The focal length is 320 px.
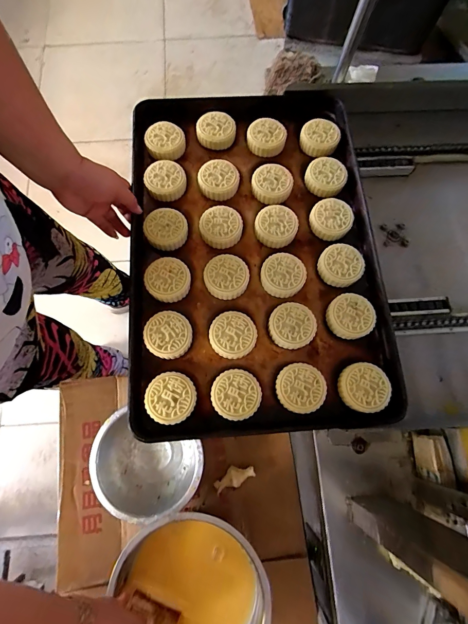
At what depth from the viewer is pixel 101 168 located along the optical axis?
0.457 meters

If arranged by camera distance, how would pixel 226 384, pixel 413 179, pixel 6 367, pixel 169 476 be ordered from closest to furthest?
pixel 226 384, pixel 6 367, pixel 169 476, pixel 413 179

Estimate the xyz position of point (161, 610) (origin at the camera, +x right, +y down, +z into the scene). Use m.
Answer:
(-0.104, 0.430, 0.455)

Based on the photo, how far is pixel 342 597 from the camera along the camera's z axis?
47.3 centimetres

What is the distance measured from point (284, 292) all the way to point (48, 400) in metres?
1.050

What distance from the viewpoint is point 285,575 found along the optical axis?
0.526 m

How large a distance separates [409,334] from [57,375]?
680 mm

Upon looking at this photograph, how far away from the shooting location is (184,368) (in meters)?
0.485

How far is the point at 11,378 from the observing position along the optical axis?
53.6cm

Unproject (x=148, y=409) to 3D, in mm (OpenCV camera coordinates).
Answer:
(-119, 136, 440)

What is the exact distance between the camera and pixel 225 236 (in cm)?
51.8

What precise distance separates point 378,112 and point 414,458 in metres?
0.676

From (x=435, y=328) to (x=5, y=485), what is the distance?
1.313 meters

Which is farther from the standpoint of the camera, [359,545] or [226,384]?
[359,545]

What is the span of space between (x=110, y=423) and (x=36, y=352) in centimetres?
19.1

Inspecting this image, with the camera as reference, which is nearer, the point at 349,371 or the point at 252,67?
the point at 349,371

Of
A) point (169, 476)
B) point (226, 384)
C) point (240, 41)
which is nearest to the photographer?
point (226, 384)

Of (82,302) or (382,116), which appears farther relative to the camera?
(82,302)

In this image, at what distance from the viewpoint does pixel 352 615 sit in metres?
0.458

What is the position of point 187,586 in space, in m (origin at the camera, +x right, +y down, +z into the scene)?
(-0.071, 0.417, 0.480)

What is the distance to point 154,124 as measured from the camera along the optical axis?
0.574 metres

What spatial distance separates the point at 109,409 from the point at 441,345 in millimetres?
606

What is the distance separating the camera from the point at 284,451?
572 mm
